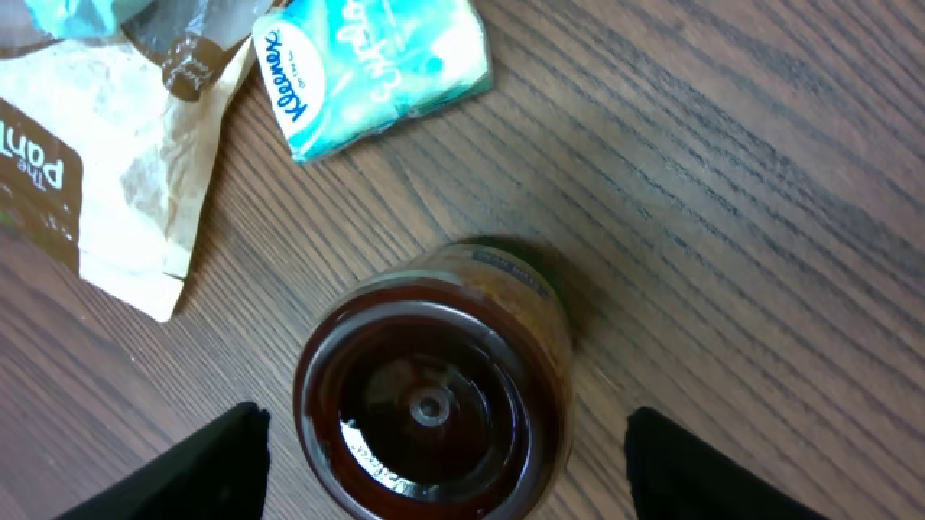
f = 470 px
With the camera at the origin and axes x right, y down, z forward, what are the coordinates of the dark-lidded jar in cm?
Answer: (-0.6, 3.0, 10.3)
